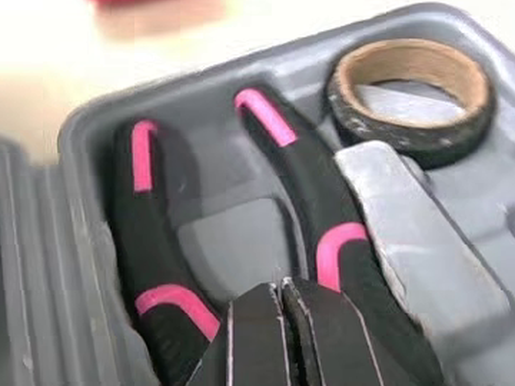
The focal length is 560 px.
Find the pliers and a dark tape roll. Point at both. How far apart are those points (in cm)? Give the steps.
Pliers: pixel (176, 316), depth: about 11.3 cm
Dark tape roll: pixel (434, 63), depth: about 14.8 cm
Offset across the image: about 9.2 cm
Depth offset = 14.8 - 11.3 = 3.5 cm
Distance = sqrt(offset across the image^2 + depth offset^2) = sqrt(9.2^2 + 3.5^2) = 9.8 cm
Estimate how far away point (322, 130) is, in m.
0.146
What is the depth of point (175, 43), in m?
0.194
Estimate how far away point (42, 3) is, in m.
0.225
